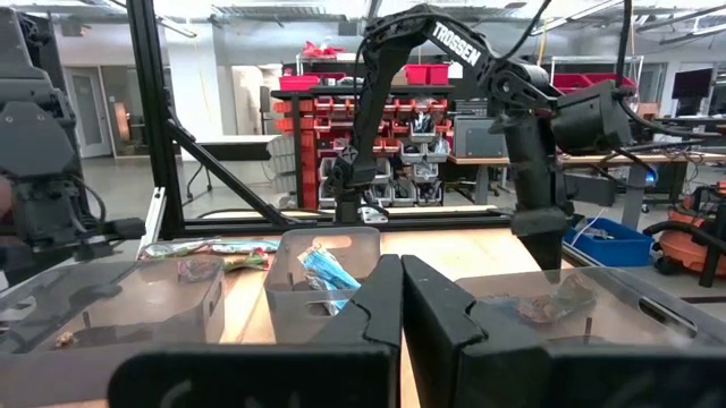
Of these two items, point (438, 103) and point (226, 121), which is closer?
point (438, 103)

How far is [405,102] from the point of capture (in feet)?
7.623

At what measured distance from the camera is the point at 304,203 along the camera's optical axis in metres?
2.672

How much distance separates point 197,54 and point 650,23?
18.048 feet

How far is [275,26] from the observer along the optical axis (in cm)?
444.2

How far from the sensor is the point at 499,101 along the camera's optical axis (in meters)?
0.454

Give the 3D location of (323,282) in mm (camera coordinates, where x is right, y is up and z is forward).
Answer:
(-54, -102, 488)

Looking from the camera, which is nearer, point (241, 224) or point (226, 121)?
point (241, 224)

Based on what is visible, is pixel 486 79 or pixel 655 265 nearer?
pixel 486 79

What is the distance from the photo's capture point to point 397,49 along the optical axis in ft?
1.938

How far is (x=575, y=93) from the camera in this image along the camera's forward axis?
41.7 centimetres

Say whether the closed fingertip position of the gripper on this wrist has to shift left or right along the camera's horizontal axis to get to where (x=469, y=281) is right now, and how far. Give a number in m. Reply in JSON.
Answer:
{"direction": "right", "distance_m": 0.096}

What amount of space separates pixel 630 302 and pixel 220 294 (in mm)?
445

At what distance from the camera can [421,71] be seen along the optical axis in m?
2.278

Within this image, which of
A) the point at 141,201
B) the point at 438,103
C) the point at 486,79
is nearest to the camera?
the point at 486,79

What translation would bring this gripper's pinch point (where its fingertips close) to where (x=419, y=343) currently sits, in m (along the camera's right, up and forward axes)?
(0.002, -0.012, -0.027)

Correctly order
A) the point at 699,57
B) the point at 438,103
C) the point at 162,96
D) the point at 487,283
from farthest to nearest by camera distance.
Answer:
the point at 699,57 > the point at 438,103 > the point at 162,96 > the point at 487,283

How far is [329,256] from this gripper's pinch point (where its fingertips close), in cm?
43.3

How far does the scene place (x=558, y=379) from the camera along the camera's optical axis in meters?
0.035

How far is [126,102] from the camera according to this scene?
14.537 ft

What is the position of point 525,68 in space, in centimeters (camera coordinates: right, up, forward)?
(19.4, 16.6, 44.0)

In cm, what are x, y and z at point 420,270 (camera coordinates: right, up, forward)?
(1.4, -1.6, 9.1)

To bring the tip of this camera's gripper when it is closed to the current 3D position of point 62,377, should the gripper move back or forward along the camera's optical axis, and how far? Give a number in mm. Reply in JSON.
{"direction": "forward", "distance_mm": 194}

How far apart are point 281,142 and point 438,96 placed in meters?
1.229

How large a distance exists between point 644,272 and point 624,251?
0.648 ft

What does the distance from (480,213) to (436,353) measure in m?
0.807

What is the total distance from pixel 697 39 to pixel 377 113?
5.537 m
